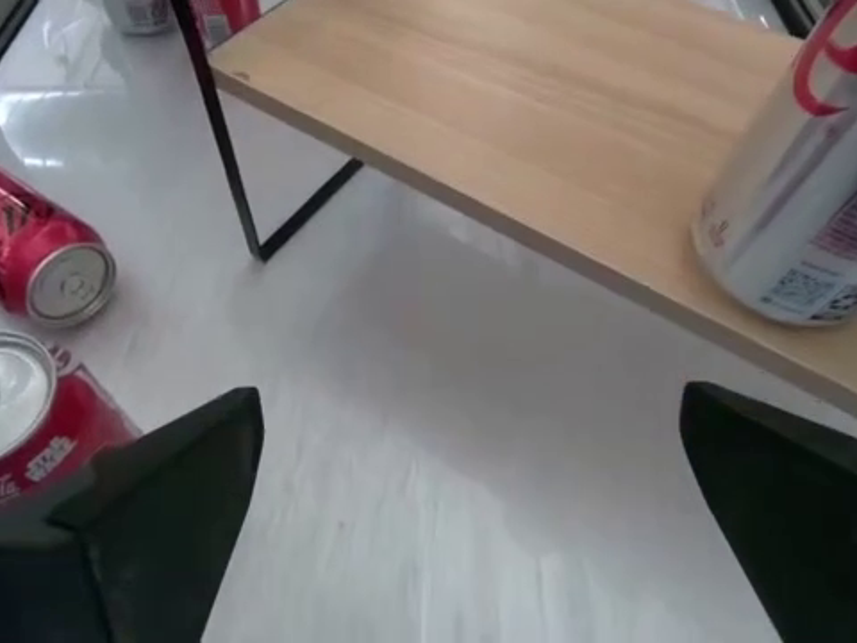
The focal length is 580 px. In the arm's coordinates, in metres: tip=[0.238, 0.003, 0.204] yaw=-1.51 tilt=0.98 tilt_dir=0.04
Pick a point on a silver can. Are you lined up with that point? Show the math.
Silver can: at (852, 188)
Going straight down, the gripper lands at: (430, 611)
Offset right in the picture ≈ 0.101 m
Offset up in the picture ≈ 0.068 m
Picture right, in the arm's axes = (cos(yaw), sin(yaw)) = (cos(-1.51), sin(-1.51)) = (0.061, -0.998)
Picture up, in the arm's axes = (-sin(yaw), cos(yaw)) = (0.998, 0.061)
Move = offset right × picture right + offset up × picture up = 0.101 × (0.061, -0.998) + 0.068 × (0.998, 0.061) = (0.074, -0.097) m
Target = tip + move = (0.238, 0.003) + (0.074, -0.097) = (0.312, -0.094) m
Length of the move = √(0.074² + (-0.097)²) = 0.122 m
Lined up (within 0.02 m)? 0.122 ≥ 0.02, so no
